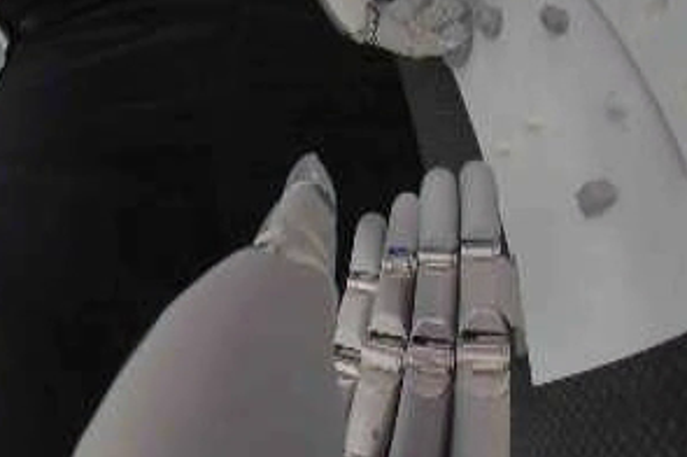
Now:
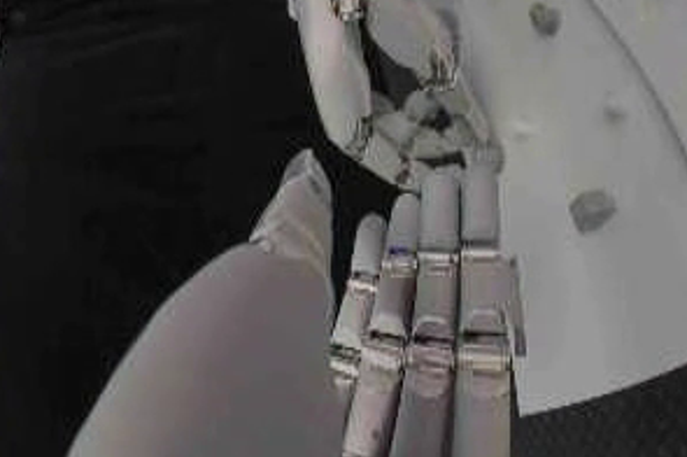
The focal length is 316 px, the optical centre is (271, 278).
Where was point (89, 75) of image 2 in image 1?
[99, 78]
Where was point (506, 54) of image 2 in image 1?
[516, 50]
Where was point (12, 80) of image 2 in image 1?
[22, 85]
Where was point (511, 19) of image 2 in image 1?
[522, 17]
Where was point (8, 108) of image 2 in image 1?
[18, 113]
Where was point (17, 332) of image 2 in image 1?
[34, 333]
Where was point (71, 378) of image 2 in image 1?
[89, 377]
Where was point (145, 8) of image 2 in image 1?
[152, 9]
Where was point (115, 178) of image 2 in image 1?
[128, 178]
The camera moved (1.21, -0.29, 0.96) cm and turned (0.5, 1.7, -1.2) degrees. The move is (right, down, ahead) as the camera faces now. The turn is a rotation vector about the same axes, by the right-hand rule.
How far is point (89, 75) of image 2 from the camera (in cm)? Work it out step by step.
Same point in image 1: (99, 78)
Lens distortion: too large to triangulate
Estimated depth ≈ 91.8 cm
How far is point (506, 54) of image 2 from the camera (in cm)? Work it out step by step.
Same point in image 1: (516, 50)
Lens distortion: too large to triangulate
Estimated depth ≈ 17.3 cm
